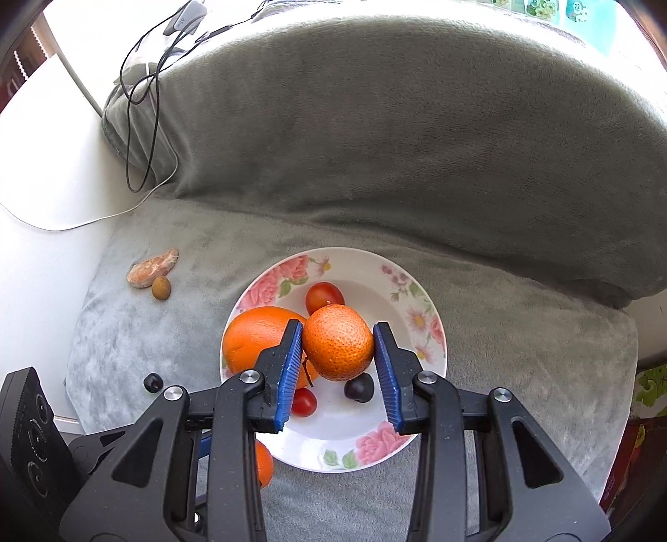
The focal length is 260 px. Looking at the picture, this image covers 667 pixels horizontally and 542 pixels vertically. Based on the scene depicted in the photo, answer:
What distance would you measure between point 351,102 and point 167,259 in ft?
0.93

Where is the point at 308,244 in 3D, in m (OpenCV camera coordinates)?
(-0.026, -0.019, 0.256)

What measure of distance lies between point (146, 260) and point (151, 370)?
15.2cm

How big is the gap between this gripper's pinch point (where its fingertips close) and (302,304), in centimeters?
9.6

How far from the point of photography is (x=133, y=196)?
1.281 feet

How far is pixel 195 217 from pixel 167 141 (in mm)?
118

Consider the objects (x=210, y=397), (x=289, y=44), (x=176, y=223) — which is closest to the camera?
(x=210, y=397)

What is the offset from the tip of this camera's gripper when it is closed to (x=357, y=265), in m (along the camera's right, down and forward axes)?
(0.017, -0.035, 0.080)

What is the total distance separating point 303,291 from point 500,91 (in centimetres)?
20.9

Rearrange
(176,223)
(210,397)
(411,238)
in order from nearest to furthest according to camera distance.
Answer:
(210,397) → (411,238) → (176,223)

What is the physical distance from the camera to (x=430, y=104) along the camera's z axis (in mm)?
125

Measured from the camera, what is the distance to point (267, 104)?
0.17 metres

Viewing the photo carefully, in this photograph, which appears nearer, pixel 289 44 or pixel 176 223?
pixel 289 44

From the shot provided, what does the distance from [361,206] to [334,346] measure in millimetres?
173

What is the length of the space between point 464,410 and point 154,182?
59.2 centimetres

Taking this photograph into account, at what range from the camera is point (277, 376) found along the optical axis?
0.08 meters

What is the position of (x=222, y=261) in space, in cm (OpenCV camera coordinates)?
(-12.8, -0.2, 27.3)

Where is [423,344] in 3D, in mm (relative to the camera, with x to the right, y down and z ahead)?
(64, 59, 172)

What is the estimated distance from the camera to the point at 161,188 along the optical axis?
1.263ft

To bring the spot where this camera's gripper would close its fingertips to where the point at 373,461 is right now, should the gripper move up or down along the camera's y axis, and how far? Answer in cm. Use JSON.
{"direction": "down", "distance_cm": 9.9}

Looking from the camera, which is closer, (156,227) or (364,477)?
(364,477)

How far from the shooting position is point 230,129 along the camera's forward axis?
0.21 meters

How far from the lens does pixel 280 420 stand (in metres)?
0.07

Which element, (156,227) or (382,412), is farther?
(156,227)

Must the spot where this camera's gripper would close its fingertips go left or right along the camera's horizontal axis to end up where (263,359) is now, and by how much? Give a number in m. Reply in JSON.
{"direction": "left", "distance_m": 0.029}

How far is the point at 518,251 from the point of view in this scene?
18.9 cm

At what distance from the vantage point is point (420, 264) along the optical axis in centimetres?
22.3
